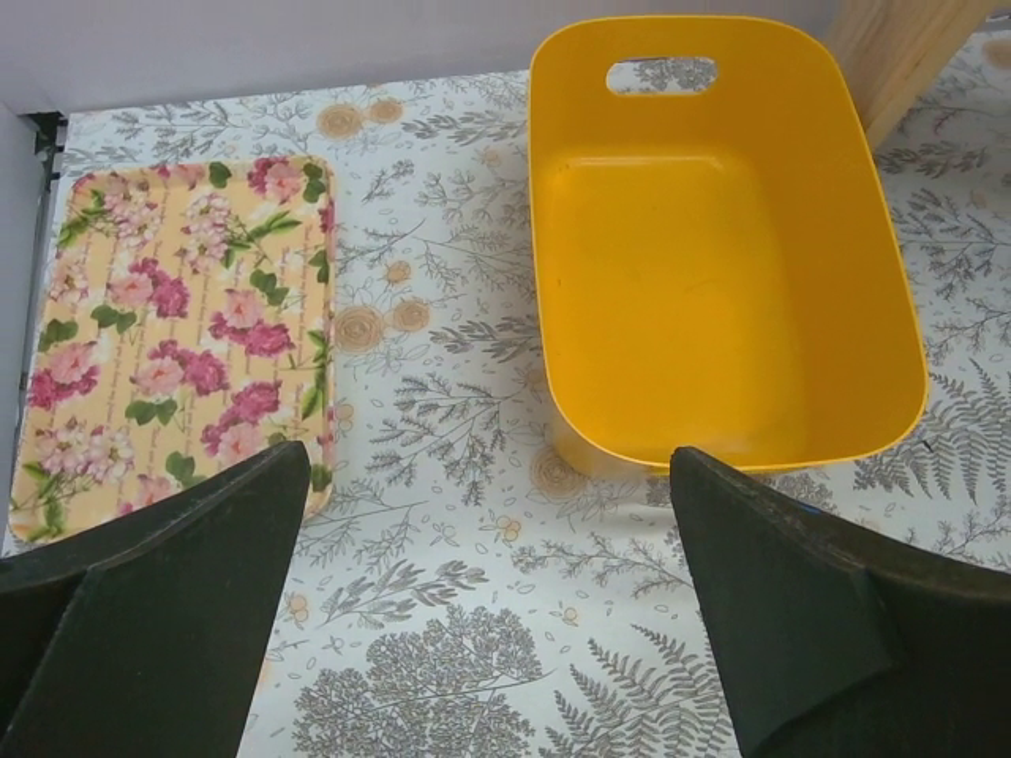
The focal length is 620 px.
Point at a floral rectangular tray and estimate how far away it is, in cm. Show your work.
Location: (184, 354)
Endpoints: (38, 349), (330, 349)
Span in the image = 330 - 38 = 292 px
Physical span ≈ 21.5 cm
Depth = focal length · physical span / span in the image = 620 · 21.5 / 292 = 45.7 cm
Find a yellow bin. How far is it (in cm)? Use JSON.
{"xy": [729, 315], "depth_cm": 46.4}
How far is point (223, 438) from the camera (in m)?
0.431
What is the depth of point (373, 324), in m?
0.466
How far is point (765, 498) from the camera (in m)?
0.106
